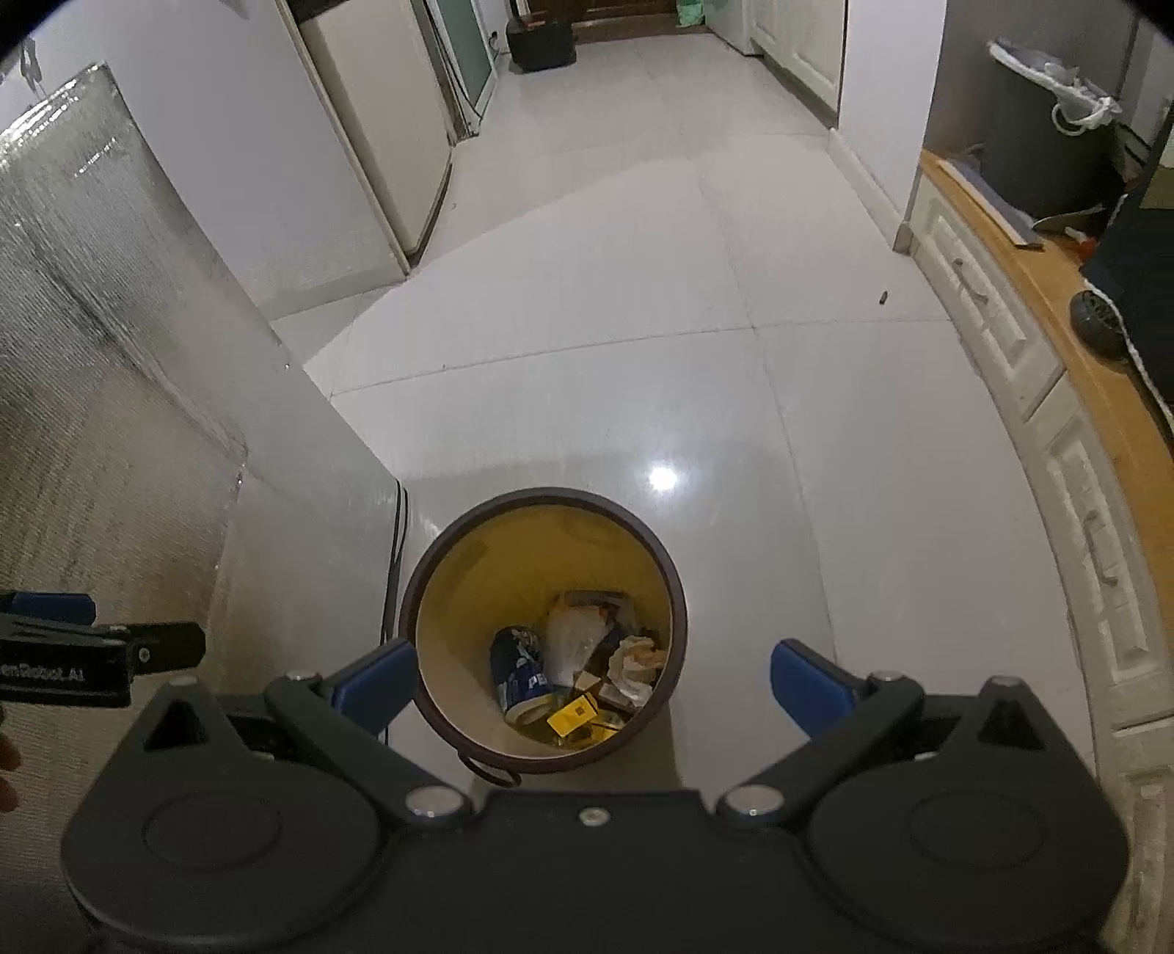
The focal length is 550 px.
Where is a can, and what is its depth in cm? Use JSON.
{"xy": [515, 654], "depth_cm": 58.1}
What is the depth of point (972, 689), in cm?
57.5
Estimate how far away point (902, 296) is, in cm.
87.4
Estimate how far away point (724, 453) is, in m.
0.778
